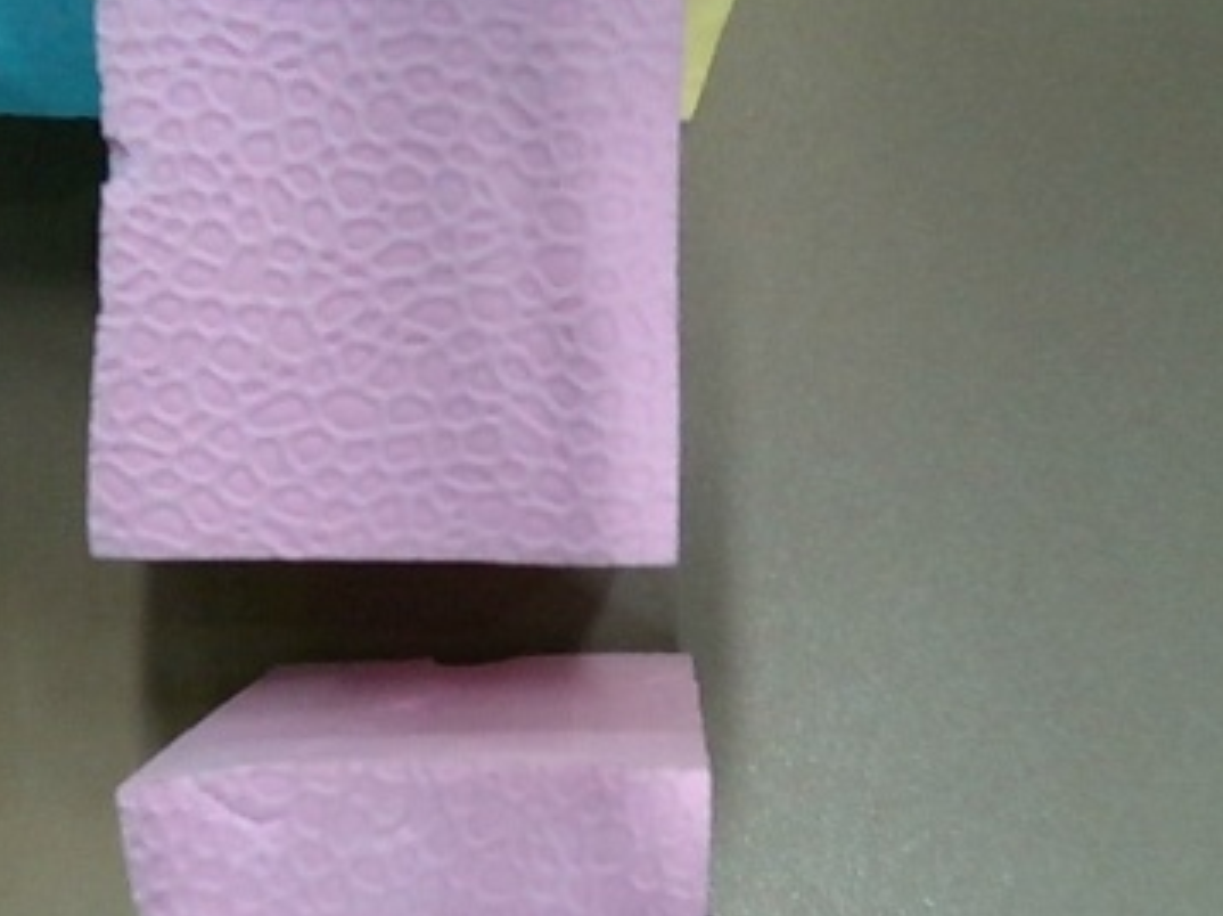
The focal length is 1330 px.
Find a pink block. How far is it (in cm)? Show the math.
Pixel: (394, 199)
Edge pixels: (102, 260), (673, 266)
Size in the image = √((673 - 102)² + (266 - 260)²) = 571 px
Real size ≈ 5.8 cm
Depth = focal length × real size / size in the image = 1330 × 5.8 / 571 = 13.5 cm
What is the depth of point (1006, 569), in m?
0.20
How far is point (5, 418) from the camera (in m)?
0.20
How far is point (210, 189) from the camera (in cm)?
13.4
